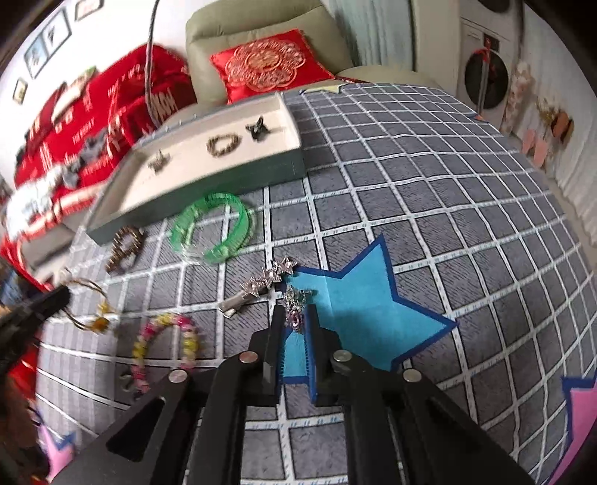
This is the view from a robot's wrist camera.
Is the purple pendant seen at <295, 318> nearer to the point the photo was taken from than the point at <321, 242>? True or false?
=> True.
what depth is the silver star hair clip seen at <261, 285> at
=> Approx. 15.5 cm.
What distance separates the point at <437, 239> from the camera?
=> Approx. 15.4 cm.
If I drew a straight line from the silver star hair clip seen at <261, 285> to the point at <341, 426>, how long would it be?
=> Approx. 10.6 cm.
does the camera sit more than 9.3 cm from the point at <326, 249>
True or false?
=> True.
